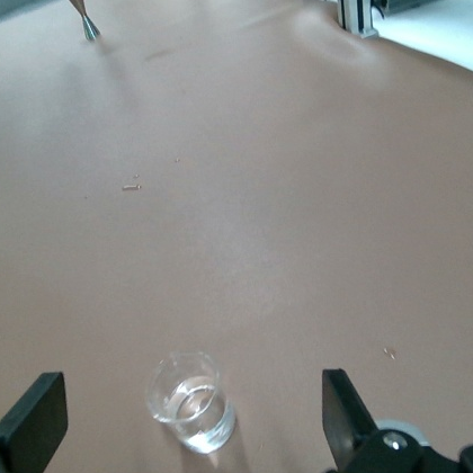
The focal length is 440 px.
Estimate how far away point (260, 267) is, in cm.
41.6
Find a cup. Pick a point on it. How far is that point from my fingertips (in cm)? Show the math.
Where the fingertips would meet: at (196, 375), depth ~ 16.4 cm
Cup: at (189, 400), depth ~ 33.3 cm
Forward = object depth - fingertip depth = 33.3 - 16.4 = 16.9 cm
Right of the fingertips ~ -1.6 cm
Down from the fingertips ~ 8.1 cm
Straight-line distance = sqrt(forward**2 + right**2 + down**2) = sqrt(16.9**2 + (-1.6)**2 + 8.1**2) = 18.8 cm
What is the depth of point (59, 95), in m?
0.88
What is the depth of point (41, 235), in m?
0.54
